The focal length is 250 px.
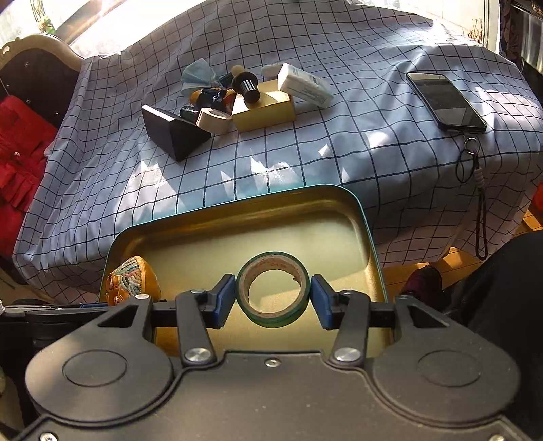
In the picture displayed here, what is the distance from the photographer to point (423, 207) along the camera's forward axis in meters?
0.28

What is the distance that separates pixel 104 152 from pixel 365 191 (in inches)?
21.72

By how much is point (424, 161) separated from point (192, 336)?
281 millimetres

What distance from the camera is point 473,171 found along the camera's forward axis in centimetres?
23.2

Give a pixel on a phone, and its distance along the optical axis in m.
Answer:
(446, 101), 0.259 m

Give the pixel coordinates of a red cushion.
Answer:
[20,159]

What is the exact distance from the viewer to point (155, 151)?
394 mm

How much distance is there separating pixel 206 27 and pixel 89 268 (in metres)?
0.58

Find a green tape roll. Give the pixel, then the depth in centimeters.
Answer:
(273, 288), 23.3 centimeters

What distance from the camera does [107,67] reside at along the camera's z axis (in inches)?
20.51

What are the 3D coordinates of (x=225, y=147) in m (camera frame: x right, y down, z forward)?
(-0.065, -0.102, 0.334)

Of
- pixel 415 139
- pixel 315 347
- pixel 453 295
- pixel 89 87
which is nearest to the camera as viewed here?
pixel 315 347

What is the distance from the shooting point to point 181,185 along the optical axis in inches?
12.47

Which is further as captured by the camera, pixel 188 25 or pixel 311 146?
pixel 188 25

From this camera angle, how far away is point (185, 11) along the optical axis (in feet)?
1.50

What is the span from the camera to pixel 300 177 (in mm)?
272

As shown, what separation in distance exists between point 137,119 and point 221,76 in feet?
0.75

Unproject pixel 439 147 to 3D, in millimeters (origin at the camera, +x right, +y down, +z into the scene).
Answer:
(194, -86, 241)

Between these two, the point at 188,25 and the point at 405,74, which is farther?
the point at 188,25

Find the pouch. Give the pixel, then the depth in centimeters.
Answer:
(132,280), 17.1 centimeters

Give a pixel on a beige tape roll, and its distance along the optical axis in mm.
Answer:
(214, 120), 323 mm

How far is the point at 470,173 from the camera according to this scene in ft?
0.77
